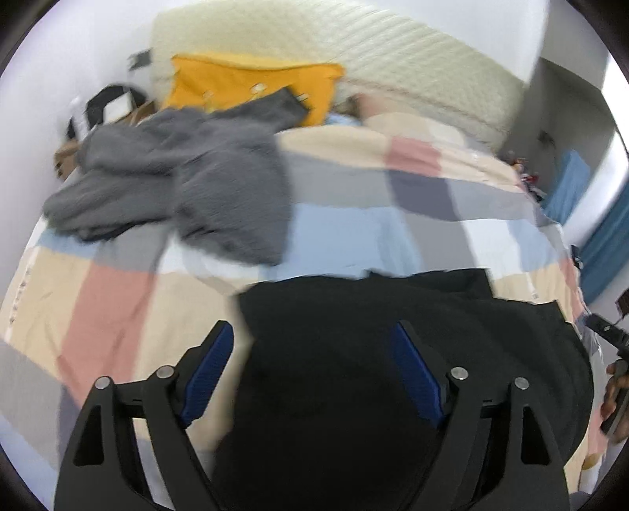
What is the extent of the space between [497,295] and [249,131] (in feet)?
1.929

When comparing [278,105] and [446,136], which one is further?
[446,136]

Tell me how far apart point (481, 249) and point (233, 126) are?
606mm

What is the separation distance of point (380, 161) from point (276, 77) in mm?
473

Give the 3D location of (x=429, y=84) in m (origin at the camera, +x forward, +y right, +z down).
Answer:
(0.721, 0.492, -0.727)

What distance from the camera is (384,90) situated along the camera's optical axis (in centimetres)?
76.7

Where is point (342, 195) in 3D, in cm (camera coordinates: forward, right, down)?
(45.6, 6.0, -12.3)

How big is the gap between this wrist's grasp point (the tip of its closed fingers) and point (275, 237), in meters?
0.234

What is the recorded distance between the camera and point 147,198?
13.34 inches

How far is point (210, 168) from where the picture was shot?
1.075 feet

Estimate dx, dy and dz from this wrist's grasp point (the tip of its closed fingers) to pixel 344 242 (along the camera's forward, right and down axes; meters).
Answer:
(0.256, 0.053, -0.061)

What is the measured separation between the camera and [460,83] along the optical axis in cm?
68.8

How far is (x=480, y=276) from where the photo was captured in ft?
0.992

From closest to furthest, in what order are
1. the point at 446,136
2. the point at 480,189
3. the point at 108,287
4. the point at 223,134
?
the point at 108,287
the point at 223,134
the point at 480,189
the point at 446,136

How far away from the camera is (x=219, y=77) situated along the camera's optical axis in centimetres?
60.8

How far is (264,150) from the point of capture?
396 millimetres

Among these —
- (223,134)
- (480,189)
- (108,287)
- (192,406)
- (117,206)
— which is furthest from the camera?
(480,189)

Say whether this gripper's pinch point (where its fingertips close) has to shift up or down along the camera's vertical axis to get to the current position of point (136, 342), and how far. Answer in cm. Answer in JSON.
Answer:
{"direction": "down", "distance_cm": 7.3}

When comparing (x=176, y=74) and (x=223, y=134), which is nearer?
(x=223, y=134)

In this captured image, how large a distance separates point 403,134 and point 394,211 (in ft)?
1.204

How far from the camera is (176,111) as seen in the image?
49.1 cm

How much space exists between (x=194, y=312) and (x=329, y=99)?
75.6cm

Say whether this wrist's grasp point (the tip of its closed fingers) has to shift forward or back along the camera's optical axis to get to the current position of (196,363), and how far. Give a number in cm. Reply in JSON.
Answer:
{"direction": "back", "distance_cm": 5.6}

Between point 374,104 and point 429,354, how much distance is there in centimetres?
90.9

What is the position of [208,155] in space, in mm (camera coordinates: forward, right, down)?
(352, -172, -173)

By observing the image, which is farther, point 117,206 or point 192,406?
point 117,206

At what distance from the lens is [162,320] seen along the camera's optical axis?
267 millimetres
